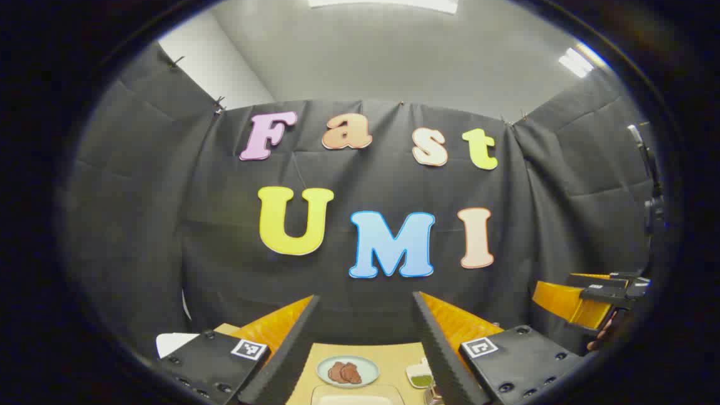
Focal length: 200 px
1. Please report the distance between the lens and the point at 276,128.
998 mm.
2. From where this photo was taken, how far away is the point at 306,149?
974 mm.
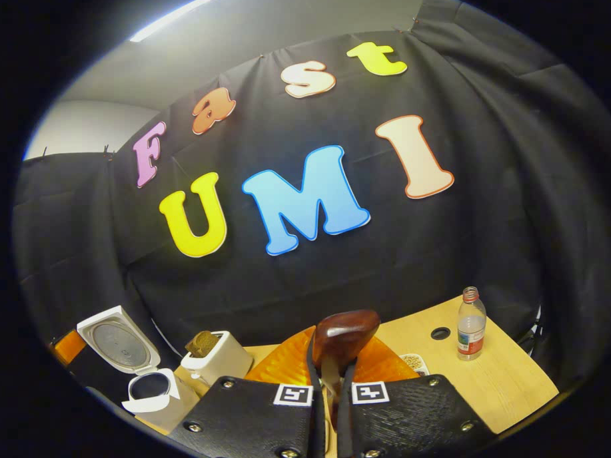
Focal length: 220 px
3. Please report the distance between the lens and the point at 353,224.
596 mm.
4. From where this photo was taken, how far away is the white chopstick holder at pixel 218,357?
434 mm.
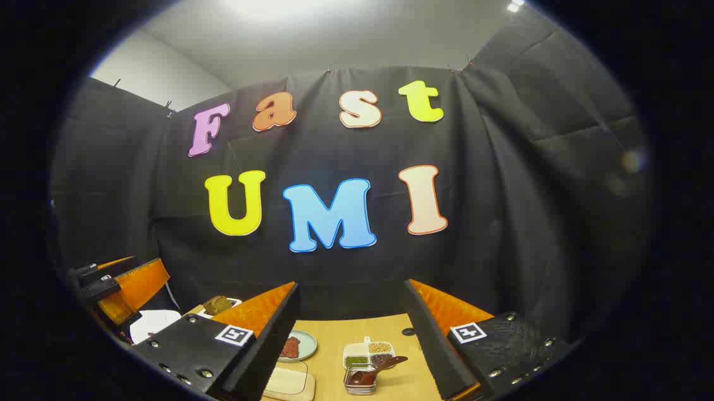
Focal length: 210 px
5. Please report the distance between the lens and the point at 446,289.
713 mm.
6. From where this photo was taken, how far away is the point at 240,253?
708 mm.
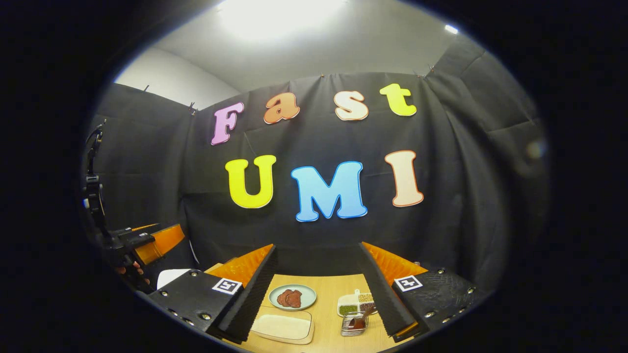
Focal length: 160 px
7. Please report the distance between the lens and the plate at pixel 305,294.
484 mm.
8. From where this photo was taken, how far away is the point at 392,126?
711 mm.
